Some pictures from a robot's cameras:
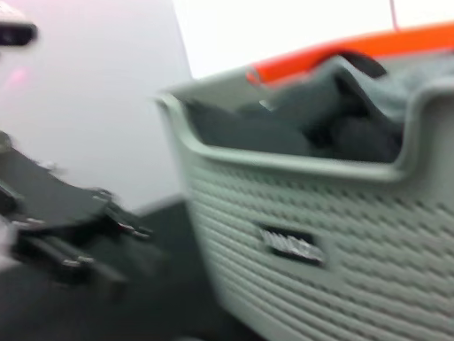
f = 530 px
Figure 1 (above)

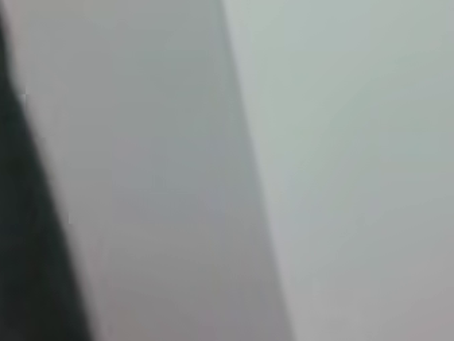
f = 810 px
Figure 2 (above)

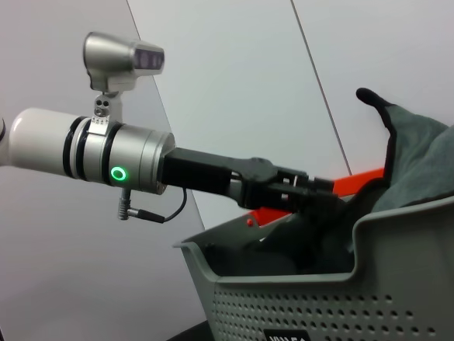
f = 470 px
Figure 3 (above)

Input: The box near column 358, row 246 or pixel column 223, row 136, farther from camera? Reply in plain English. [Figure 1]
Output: Pixel column 223, row 136 is deeper.
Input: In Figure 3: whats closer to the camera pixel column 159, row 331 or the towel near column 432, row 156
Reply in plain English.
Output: The towel near column 432, row 156 is in front.
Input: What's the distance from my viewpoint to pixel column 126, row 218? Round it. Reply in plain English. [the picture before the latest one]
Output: That's 37 inches.
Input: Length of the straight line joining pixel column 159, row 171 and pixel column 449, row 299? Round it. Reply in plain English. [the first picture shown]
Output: Looks like 27 inches.
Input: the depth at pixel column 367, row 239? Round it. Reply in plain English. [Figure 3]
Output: Close to 11 inches.
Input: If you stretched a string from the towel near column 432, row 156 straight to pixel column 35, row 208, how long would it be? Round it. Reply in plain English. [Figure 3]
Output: Straight line: 26 inches.
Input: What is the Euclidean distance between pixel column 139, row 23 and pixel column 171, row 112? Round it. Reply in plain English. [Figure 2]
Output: That's roughly 5 inches.
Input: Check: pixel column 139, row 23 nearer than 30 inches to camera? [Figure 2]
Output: Nope
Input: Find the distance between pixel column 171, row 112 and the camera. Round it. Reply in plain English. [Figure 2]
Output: Around 39 inches.
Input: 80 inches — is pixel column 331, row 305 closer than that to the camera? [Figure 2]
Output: Yep
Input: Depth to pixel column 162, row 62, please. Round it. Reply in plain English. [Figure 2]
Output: It's about 39 inches away.
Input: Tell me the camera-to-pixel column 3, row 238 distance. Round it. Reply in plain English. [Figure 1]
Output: 30 inches.
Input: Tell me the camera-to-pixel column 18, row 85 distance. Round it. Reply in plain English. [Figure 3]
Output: It's roughly 32 inches from the lens.
